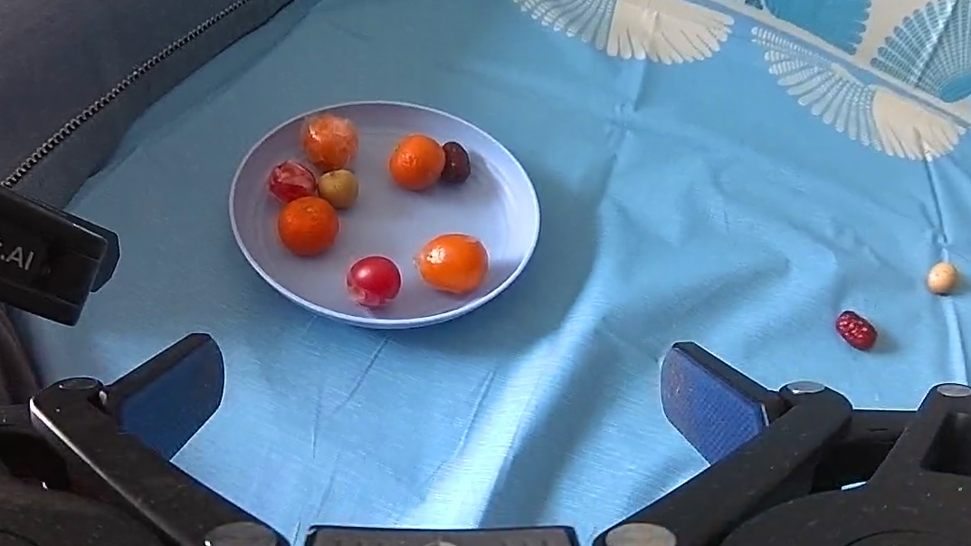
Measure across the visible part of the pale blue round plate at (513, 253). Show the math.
Actual size ≈ 19.7 cm
Opposite edges: (229, 214), (539, 214)
Size in pixels = 539 − 229 = 310 px
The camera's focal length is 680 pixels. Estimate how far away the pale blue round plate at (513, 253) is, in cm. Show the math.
Distance = focal length × actual size / size in pixels = 680 × 19.7 / 310 = 43.2 cm
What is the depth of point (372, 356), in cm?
37.4
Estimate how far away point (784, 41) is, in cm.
67.6
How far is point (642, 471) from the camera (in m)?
0.33
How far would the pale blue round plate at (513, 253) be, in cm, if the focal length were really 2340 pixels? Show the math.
Distance = focal length × actual size / size in pixels = 2340 × 19.7 / 310 = 148.7 cm
